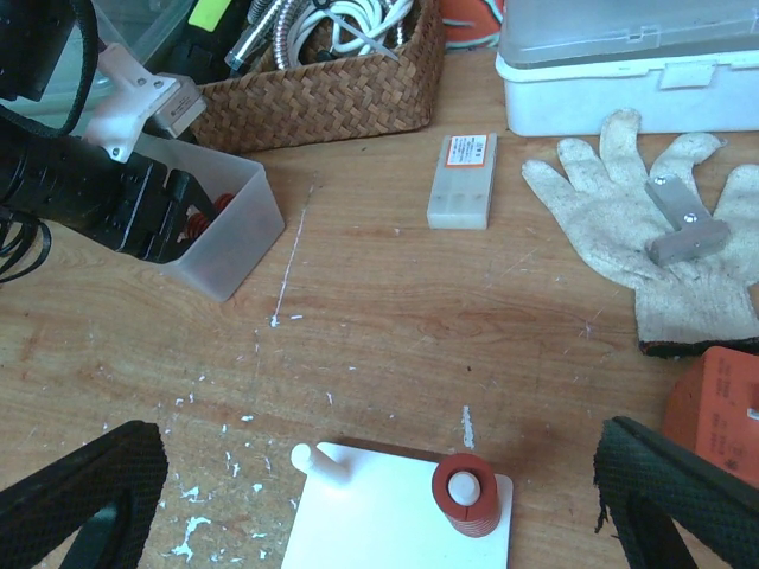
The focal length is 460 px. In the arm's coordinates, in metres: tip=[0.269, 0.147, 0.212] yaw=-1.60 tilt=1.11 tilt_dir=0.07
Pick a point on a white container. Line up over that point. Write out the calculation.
White container: pixel (689, 94)
Spot straight below the gripper: (459, 546)
Offset right in the image: about 0.205 m
Offset up in the image: about 0.286 m
Image right, in the arm's axes = (cos(yaw), sin(yaw)) = (cos(-1.60), sin(-1.60)) = (-0.029, -1.000)
Image up, in the arm's axes = (-sin(yaw), cos(yaw)) = (1.000, -0.029)
Move = offset right * image right + offset up * image up = 0.205 * (-0.029, -1.000) + 0.286 * (1.000, -0.029) = (0.280, -0.213) m
Target = tip + move = (0.269, 0.147) + (0.280, -0.213) = (0.549, -0.066) m
Distance to move = sqrt(0.280^2 + (-0.213)^2) = 0.352 m
Lined up before moving (within 0.02 m)? 0.352 >= 0.02, so no
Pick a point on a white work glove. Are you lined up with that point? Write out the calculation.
White work glove: pixel (694, 307)
Spot straight below the gripper: (459, 546)
Offset right in the image: about 0.160 m
Offset up in the image: about 0.128 m
Image right, in the arm's axes = (cos(yaw), sin(yaw)) = (cos(-1.60), sin(-1.60)) = (-0.029, -1.000)
Image up, in the arm's axes = (-sin(yaw), cos(yaw)) = (1.000, -0.029)
Move = offset right * image right + offset up * image up = 0.160 * (-0.029, -1.000) + 0.128 * (1.000, -0.029) = (0.123, -0.164) m
Target = tip + move = (0.269, 0.147) + (0.123, -0.164) = (0.392, -0.017) m
Distance to move = sqrt(0.123^2 + (-0.164)^2) = 0.205 m
Lined up (within 0.02 m)? 0.205 >= 0.02, so no
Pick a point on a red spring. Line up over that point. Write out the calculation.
Red spring: pixel (198, 224)
Spot straight below the gripper: (459, 546)
Offset right in the image: about -0.182 m
Offset up in the image: about 0.225 m
Image right, in the arm's axes = (cos(yaw), sin(yaw)) = (cos(-1.60), sin(-1.60)) = (-0.029, -1.000)
Image up, in the arm's axes = (-sin(yaw), cos(yaw)) = (1.000, -0.029)
Move = offset right * image right + offset up * image up = -0.182 * (-0.029, -1.000) + 0.225 * (1.000, -0.029) = (0.230, 0.175) m
Target = tip + move = (0.269, 0.147) + (0.230, 0.175) = (0.499, 0.322) m
Distance to move = sqrt(0.230^2 + 0.175^2) = 0.289 m
Lined up before moving (within 0.02 m)? 0.289 >= 0.02, so no
